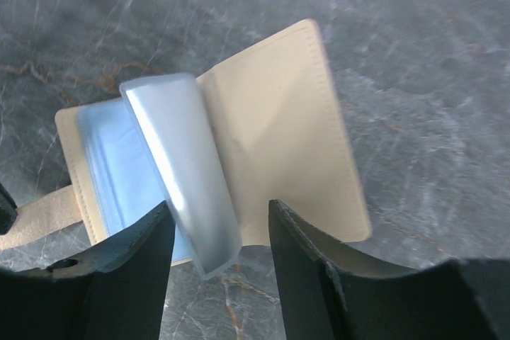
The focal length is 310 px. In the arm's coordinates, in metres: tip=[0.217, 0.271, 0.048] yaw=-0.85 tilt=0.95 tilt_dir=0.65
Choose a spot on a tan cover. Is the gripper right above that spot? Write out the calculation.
Tan cover: pixel (268, 90)
Spot straight below the gripper: (222, 206)
Offset right in the image ≈ 0.023 m
Offset up in the image ≈ 0.057 m
Image right, in the arm's axes = (cos(yaw), sin(yaw)) = (cos(-0.85), sin(-0.85)) = (0.660, -0.751)
Image up, in the arm's axes = (-sin(yaw), cos(yaw)) = (0.751, 0.660)
Move = offset right × image right + offset up × image up = 0.023 × (0.660, -0.751) + 0.057 × (0.751, 0.660) = (0.058, 0.020) m
New position = tip + move = (0.217, 0.271) + (0.058, 0.020) = (0.275, 0.291) m
Length of the move = √(0.058² + 0.020²) = 0.061 m
Lined up (within 0.02 m)? 0.061 ≥ 0.02, so no
